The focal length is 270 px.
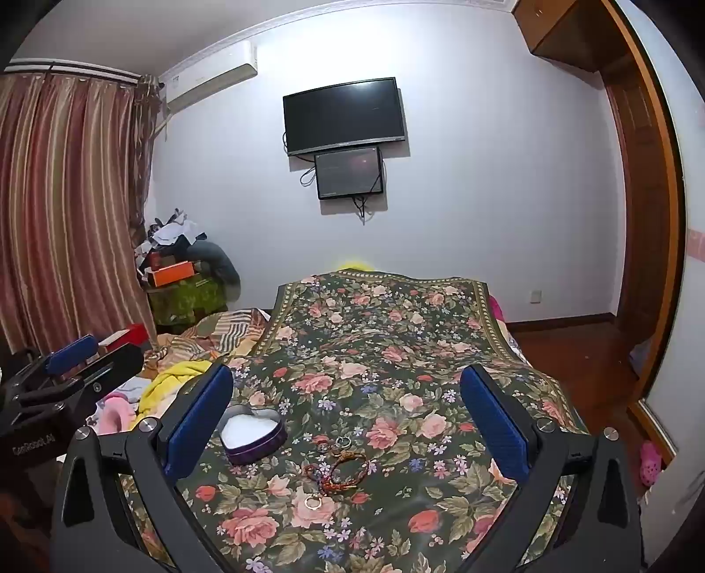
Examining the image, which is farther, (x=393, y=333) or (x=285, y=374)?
(x=393, y=333)

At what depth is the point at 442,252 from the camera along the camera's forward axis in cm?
159.9

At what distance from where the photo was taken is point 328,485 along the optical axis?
0.264 metres

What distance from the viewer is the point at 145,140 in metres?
1.583

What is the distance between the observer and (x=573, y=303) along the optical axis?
1.480 m

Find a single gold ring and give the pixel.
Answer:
[314, 501]

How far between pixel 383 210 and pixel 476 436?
149.9cm

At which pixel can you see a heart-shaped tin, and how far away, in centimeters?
(259, 450), 30.8 centimeters

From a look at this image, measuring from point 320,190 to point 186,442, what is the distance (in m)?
1.634

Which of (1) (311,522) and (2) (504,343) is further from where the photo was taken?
(2) (504,343)

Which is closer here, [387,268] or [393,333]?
[393,333]

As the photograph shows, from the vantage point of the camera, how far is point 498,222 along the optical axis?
1.459 meters

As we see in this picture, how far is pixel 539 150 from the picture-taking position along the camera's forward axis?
1237 millimetres

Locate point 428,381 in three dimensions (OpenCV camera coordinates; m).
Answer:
(0.139, 0.146, 0.413)

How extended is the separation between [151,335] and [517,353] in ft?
7.002

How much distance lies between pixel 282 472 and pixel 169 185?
2.337m

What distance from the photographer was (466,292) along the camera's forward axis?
893mm

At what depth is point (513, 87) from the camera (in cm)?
113.6

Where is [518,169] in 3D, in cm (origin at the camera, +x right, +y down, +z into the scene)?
(109.4, -76.7, 132.1)
